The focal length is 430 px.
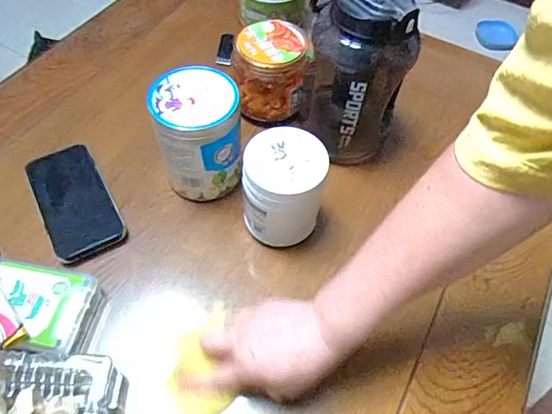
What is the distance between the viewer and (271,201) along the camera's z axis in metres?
0.438

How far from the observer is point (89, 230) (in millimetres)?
497

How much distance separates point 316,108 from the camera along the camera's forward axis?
0.586m

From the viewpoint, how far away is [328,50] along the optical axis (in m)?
0.488

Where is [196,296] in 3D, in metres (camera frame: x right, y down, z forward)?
(-0.090, 0.100, 0.487)

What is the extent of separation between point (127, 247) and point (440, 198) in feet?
1.174

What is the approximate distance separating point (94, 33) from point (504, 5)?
1693mm

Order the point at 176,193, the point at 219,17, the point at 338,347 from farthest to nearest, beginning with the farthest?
1. the point at 219,17
2. the point at 176,193
3. the point at 338,347

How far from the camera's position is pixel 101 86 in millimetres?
671

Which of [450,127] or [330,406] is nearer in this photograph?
[330,406]

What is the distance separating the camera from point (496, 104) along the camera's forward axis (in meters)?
0.269

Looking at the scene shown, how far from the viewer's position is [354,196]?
0.568 meters

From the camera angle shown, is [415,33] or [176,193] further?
[176,193]

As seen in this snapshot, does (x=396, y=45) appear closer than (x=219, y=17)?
Yes

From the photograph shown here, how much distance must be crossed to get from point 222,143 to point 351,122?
0.163 m

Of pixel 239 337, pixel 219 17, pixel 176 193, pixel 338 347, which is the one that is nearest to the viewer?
pixel 338 347

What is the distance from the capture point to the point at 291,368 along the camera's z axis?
36.6 centimetres

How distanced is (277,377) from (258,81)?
38.0 cm

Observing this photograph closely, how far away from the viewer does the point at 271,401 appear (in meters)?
0.427

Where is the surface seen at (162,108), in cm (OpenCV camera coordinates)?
(-12.0, -10.4, 45.5)

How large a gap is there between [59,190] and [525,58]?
1.655ft

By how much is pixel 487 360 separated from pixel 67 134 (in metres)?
0.597

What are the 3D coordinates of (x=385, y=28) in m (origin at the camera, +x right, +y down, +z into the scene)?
(0.112, -0.182, 0.442)
